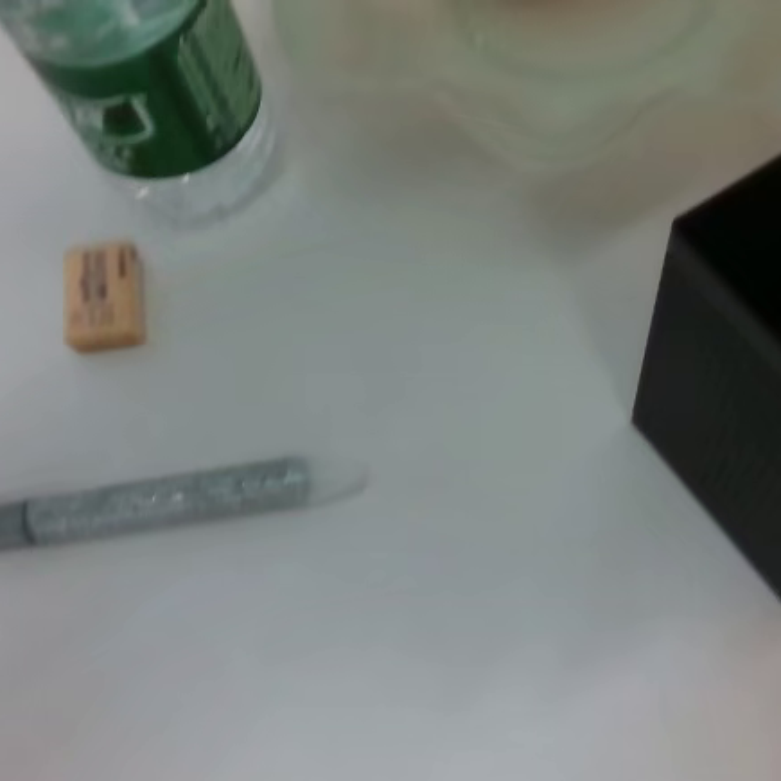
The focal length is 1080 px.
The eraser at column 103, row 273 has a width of 2.4 centimeters.
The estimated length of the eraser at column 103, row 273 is 3.4 centimeters.
